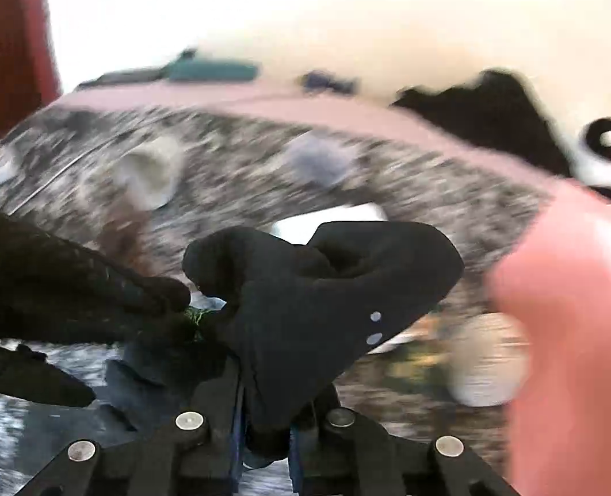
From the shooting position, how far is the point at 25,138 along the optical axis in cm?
36.1

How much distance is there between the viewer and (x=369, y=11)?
49.8cm

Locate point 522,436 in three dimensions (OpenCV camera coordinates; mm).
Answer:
(158, 128, 188)

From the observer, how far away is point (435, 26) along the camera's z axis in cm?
49.1

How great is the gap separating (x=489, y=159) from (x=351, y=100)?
0.763ft

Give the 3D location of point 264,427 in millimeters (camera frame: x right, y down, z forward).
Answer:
(-10, 46, 82)

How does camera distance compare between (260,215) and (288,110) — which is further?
(288,110)

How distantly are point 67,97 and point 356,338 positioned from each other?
2.038 ft

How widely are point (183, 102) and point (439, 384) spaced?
0.468 metres

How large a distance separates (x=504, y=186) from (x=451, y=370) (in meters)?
0.298

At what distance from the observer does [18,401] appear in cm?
15.5

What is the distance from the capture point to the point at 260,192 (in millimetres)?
334

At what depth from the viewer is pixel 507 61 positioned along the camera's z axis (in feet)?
1.634

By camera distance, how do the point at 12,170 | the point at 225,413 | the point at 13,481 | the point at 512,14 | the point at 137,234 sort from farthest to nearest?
the point at 512,14
the point at 12,170
the point at 137,234
the point at 13,481
the point at 225,413

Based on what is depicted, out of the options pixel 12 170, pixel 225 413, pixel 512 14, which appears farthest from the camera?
pixel 512 14

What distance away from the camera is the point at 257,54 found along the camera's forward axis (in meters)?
0.586

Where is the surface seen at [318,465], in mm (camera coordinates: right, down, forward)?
(4, 47, 66)

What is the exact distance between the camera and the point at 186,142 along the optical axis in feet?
1.225

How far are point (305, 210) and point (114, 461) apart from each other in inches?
11.11

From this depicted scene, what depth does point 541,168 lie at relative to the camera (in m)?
0.494

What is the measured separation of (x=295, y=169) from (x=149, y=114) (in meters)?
0.225

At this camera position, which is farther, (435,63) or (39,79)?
(39,79)

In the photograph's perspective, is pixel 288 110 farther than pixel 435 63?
No
